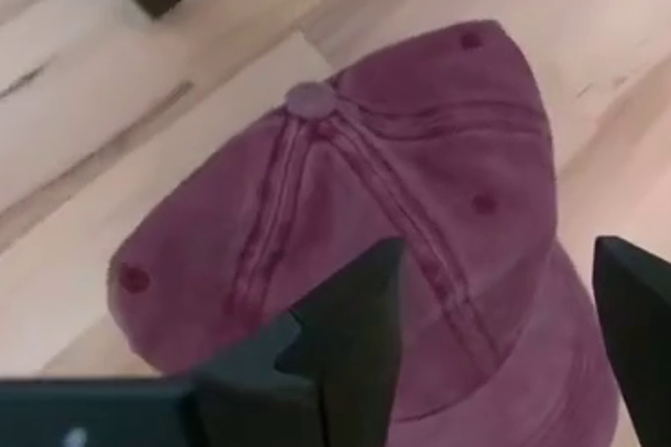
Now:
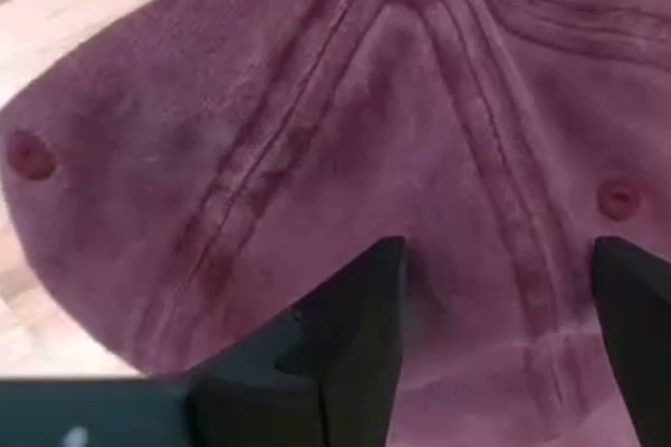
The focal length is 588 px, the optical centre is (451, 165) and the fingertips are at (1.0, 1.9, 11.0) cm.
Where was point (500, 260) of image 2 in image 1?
[410, 261]
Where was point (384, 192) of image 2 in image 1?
[336, 244]
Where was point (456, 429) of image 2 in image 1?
[419, 388]
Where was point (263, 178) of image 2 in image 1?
[268, 256]
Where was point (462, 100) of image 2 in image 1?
[367, 180]
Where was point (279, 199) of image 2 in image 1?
[279, 268]
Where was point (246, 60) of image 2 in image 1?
[244, 196]
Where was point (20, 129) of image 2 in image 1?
[120, 265]
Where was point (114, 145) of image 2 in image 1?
[181, 261]
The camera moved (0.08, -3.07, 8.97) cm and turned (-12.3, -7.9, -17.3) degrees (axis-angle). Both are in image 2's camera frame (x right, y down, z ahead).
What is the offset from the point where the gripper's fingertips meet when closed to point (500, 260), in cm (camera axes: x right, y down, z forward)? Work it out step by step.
In image 1: (410, 261)
Lens distortion: small
Corrected for the turn = (410, 261) rotated by (12.3, 7.9, 17.3) degrees = (483, 131)
Shift in y = 131 - 260 = -129 px
Pixels from centre = 131 - 165 = -34 px
Depth = (focal length * move down - pixels from centre * move ahead) / shift = (588 * (-3.07) - (-34) * 8.97) / (-129) = (-1805.16 - (-304.98)) / (-129) = -1500.18 / (-129) = 11.6 cm
Right of the camera = (x - centre x) * depth / focal length = (500 - 451) * 11.6 / 588 = 1.0 cm
Down from the camera = (y - centre y) * depth / focal length = (260 - 165) * 11.6 / 588 = 1.9 cm
From the fingertips = (right, down, depth) - fingertips = (1.0, 1.9, 11.6) - (1.0, 1.9, 11.0) = (0.0, 0.0, 0.6) cm
If I closed now, would that point be between the fingertips? maybe
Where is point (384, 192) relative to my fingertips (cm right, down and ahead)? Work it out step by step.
In image 1: (336, 244)
Lens distortion: small
Corrected for the turn = (336, 244) rotated by (12.3, 7.9, 17.3) degrees = (419, 94)
Shift in y = 94 - 192 = -98 px
Pixels from centre = 94 - 165 = -71 px
Depth = (focal length * move down - pixels from centre * move ahead) / shift = (588 * (-3.07) - (-71) * 8.97) / (-98) = (-1805.16 - (-636.87)) / (-98) = -1168.29 / (-98) = 11.9 cm
Right of the camera = (x - centre x) * depth / focal length = (384 - 451) * 11.9 / 588 = -1.4 cm
Down from the camera = (y - centre y) * depth / focal length = (192 - 165) * 11.9 / 588 = 0.5 cm
From the fingertips = (right, down, depth) - fingertips = (-1.4, 0.5, 11.9) - (1.0, 1.9, 11.0) = (-2.4, -1.4, 0.9) cm
If I closed now, would that point be between the fingertips? maybe
